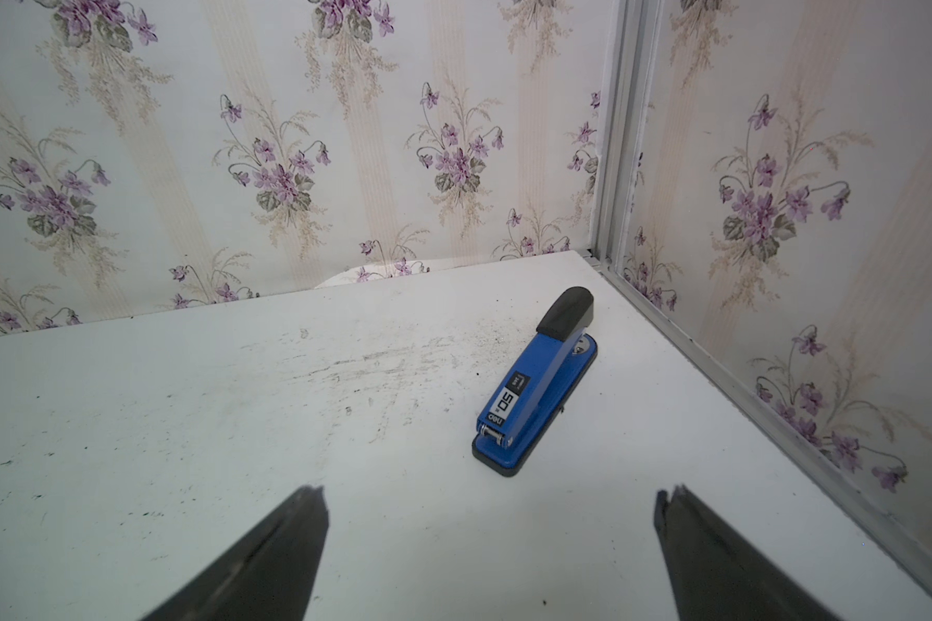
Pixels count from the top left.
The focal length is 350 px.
- approach-axis distance from fingertips to the blue stapler: 4.9 inches
- side shift to align with the blue stapler: right by 1.2 inches
